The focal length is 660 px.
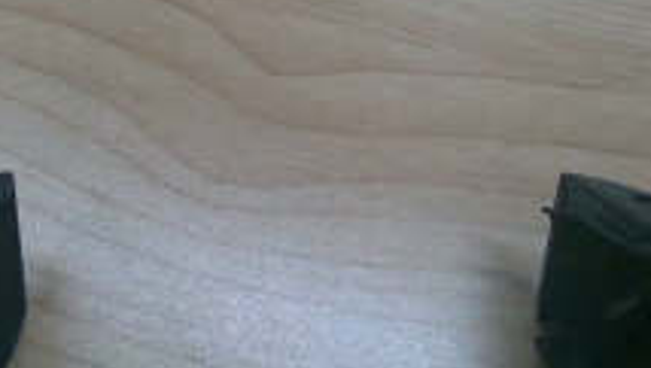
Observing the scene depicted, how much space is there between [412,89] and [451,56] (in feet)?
0.038

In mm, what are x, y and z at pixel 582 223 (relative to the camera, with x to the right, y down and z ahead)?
(31, 5, 87)

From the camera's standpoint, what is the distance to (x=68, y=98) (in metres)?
0.118

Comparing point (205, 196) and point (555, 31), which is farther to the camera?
point (555, 31)

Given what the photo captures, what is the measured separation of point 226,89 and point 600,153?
0.227 feet

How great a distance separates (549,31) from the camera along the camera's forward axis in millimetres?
139

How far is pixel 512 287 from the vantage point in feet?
0.376

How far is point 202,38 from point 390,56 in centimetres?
3.7

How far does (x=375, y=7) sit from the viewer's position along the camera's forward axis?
5.36 inches

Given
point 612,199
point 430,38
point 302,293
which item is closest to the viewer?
point 612,199

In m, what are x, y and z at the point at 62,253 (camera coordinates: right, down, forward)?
(-0.044, 0.012, 0.105)

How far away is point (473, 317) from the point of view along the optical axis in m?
0.111

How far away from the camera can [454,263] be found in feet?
0.376

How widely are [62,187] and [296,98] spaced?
0.046m

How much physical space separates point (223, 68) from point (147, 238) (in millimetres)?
37

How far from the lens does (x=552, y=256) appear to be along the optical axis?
0.093 meters

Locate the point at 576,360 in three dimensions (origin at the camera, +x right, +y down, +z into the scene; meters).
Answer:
(0.033, 0.024, 0.095)

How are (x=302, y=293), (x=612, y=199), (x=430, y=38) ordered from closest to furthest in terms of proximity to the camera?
(x=612, y=199) → (x=302, y=293) → (x=430, y=38)

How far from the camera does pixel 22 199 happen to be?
4.29 inches

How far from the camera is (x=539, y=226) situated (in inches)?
4.76

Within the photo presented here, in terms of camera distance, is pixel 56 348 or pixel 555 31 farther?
pixel 555 31

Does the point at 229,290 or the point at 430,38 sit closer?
the point at 229,290
